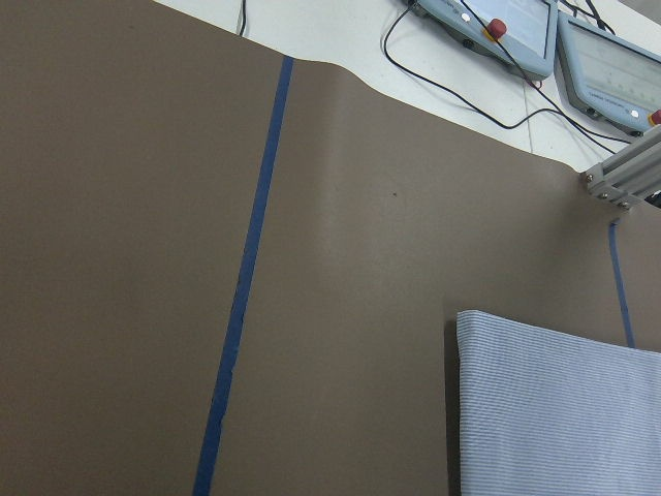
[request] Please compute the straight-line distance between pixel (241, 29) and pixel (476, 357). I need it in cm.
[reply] 47.0
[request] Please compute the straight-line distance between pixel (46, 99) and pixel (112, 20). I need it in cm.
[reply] 9.8
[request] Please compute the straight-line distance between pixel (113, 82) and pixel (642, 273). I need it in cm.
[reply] 56.8
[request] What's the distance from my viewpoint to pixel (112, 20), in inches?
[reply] 15.5
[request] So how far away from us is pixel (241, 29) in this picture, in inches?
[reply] 23.3
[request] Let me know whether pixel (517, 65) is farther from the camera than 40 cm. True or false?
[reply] true
